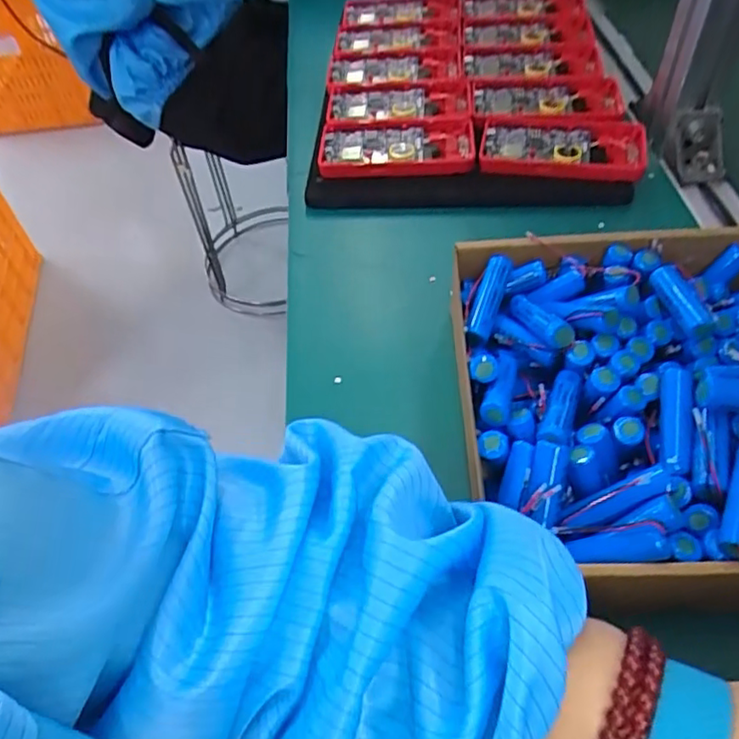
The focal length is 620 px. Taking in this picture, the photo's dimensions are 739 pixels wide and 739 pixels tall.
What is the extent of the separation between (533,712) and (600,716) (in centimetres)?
2.5

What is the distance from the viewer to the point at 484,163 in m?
0.480

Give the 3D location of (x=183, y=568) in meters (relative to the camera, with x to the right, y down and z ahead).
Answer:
(-0.063, 0.067, 0.210)

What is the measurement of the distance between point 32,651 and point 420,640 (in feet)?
0.380

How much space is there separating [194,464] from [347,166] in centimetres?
31.7

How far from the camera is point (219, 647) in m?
0.200

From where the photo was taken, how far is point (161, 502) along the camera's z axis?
0.703 ft

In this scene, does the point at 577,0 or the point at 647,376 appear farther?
the point at 577,0

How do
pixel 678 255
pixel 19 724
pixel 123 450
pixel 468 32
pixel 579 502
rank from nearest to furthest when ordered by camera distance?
pixel 19 724
pixel 123 450
pixel 579 502
pixel 678 255
pixel 468 32

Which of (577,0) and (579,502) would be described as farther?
(577,0)

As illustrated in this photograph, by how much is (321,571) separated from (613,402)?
172mm

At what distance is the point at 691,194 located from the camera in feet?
1.554

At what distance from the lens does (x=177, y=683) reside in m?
0.196

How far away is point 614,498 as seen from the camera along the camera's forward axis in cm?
27.3

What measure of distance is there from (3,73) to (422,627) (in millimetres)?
2100

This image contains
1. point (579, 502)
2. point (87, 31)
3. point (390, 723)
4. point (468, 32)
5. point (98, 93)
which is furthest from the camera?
point (98, 93)

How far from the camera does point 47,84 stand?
171.2 cm

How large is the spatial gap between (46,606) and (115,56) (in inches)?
35.99

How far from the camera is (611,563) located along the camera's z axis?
249mm

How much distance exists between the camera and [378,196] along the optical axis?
1.553 ft

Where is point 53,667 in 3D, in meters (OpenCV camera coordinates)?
(-0.090, 0.085, 0.177)

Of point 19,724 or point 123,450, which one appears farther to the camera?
point 123,450

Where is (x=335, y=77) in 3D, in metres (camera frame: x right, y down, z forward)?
(-0.031, -0.265, 0.567)
